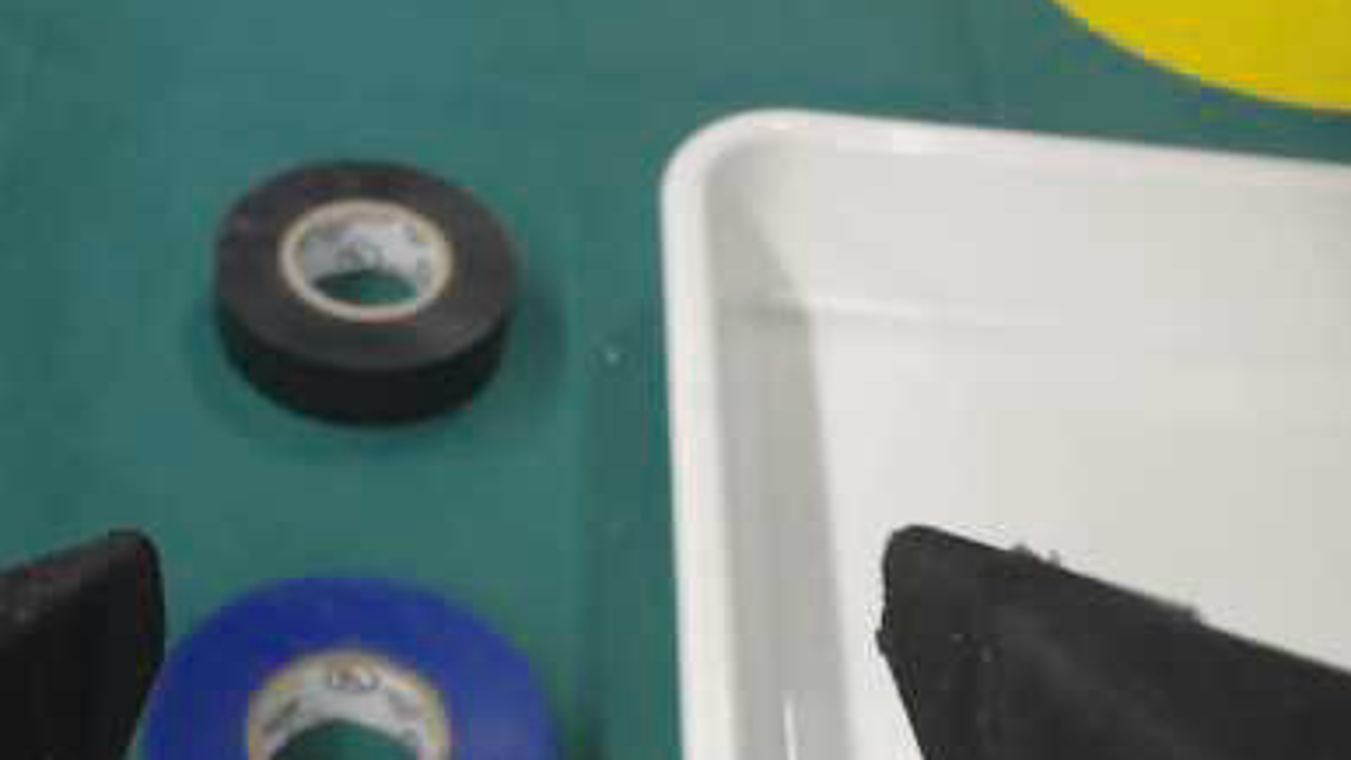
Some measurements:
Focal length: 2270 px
The true width of the black tape roll at <362, 281> is 6.3 centimetres.
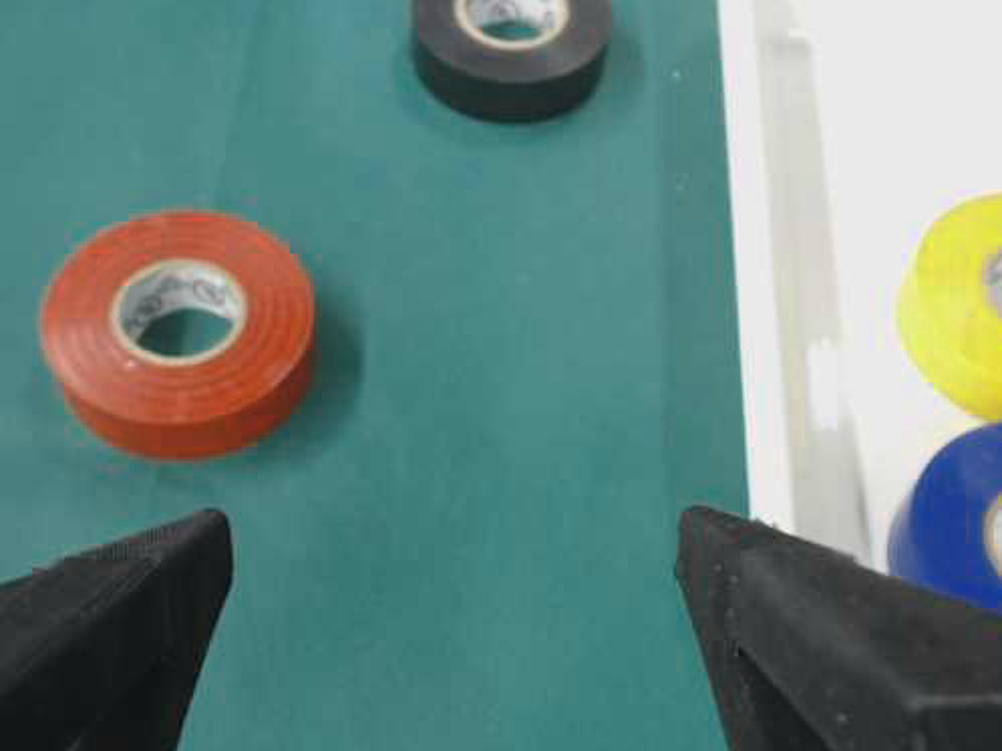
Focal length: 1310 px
The true width of the orange tape at <198, 407> is 7.1 centimetres.
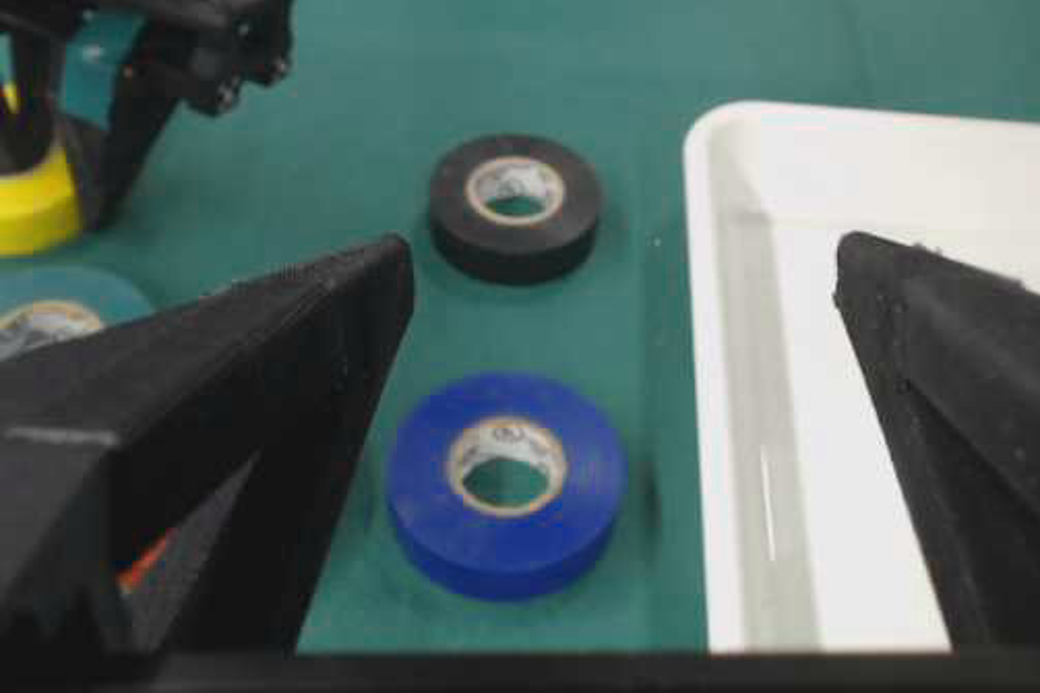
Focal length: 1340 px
The true width of the blue roll at <493, 553> is 7.2 centimetres.
